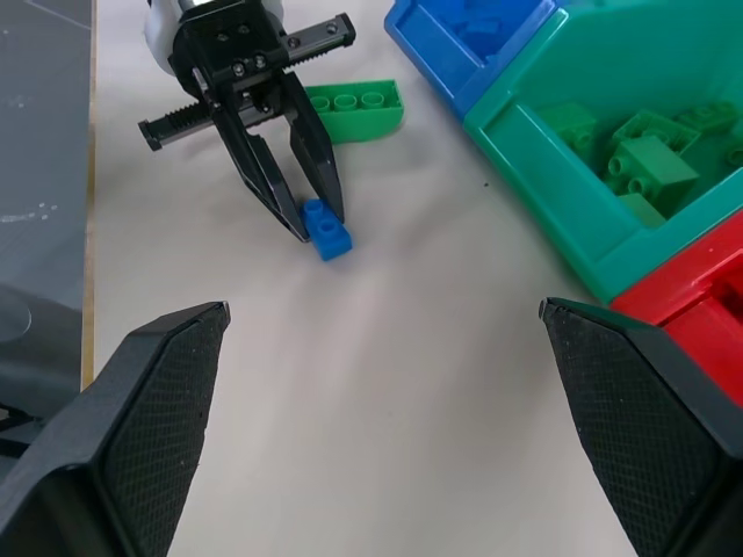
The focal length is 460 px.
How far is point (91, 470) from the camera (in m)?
0.053
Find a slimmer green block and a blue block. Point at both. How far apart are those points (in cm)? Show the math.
Slimmer green block: at (356, 110), depth ≈ 25.6 cm
Blue block: at (329, 234), depth ≈ 21.7 cm
Offset across the image ≈ 7.4 cm
Depth offset = 25.6 − 21.7 = 3.9 cm
Straight-line distance = √(offset across the image² + depth offset²) = √(7.4² + 3.9²) = 8.4 cm
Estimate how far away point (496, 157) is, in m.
0.224
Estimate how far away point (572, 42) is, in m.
0.208
